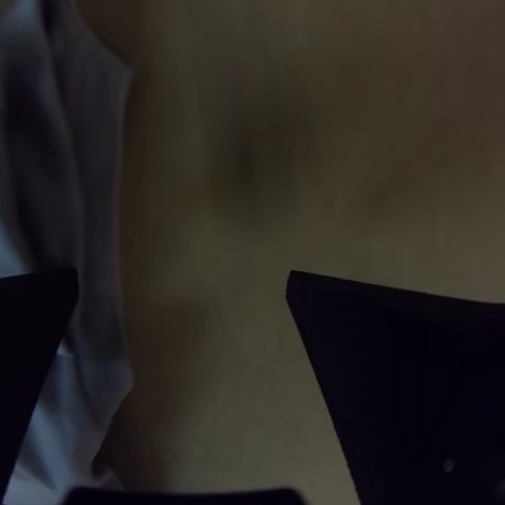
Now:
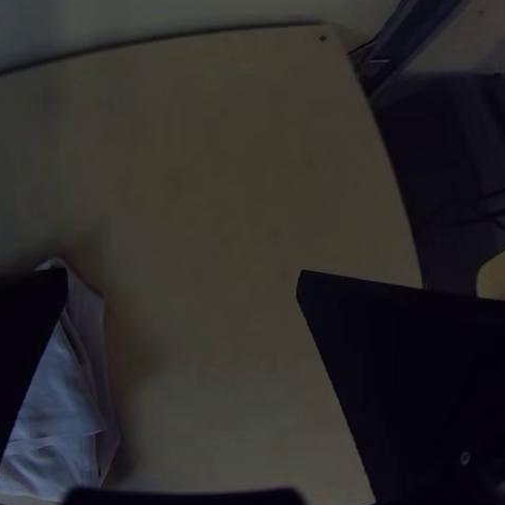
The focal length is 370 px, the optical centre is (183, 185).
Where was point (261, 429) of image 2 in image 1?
hidden
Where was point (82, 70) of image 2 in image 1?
out of view
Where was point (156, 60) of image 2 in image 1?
out of view
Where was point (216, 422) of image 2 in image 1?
hidden
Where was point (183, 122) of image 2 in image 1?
out of view
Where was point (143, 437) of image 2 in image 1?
[178, 373]
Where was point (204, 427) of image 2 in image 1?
[303, 358]
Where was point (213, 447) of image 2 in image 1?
[312, 401]
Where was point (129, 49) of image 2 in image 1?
out of view
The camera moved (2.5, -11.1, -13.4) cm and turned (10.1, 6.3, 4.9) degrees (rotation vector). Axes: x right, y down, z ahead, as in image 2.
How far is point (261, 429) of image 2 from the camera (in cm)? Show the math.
In image 1: hidden, so can't triangulate
Depth by eye ≈ 26.1 cm
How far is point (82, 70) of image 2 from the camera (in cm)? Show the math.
In image 1: out of view, so can't triangulate
Depth by eye ≈ 33.6 cm
